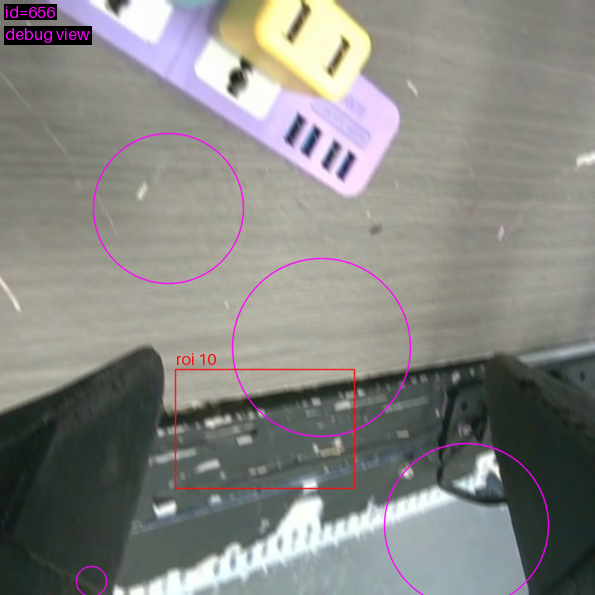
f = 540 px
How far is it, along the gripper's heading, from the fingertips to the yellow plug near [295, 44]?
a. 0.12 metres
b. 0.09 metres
b
